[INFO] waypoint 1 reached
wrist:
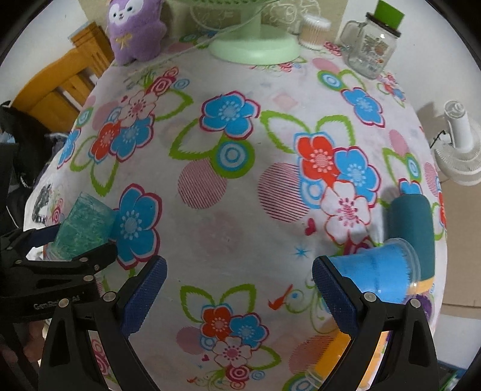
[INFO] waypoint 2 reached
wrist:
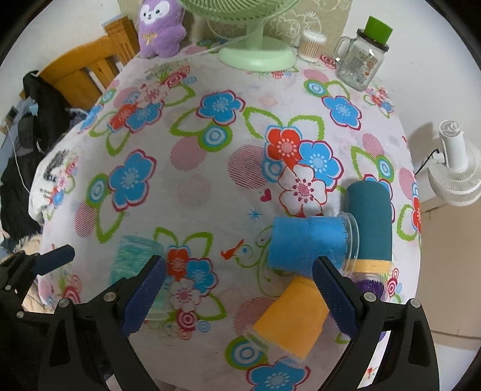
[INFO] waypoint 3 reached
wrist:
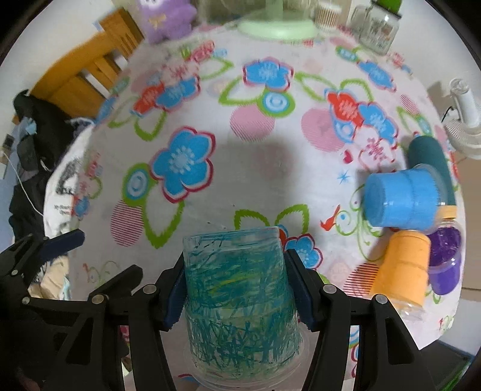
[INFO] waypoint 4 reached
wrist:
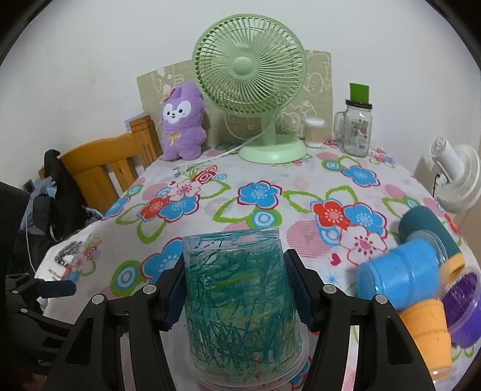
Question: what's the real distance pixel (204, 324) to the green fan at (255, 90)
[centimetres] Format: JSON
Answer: {"estimate_cm": 33.1}

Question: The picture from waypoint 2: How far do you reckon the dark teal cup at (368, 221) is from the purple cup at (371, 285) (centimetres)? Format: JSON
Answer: {"estimate_cm": 8.1}

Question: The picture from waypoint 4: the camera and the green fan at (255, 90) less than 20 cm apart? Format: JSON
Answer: {"estimate": false}

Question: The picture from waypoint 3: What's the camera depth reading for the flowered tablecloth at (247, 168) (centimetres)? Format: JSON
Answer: {"estimate_cm": 19.5}

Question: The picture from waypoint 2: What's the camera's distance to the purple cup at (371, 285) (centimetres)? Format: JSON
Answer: {"estimate_cm": 16.5}

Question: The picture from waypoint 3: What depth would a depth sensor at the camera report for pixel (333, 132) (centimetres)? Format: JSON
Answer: {"estimate_cm": 19.1}

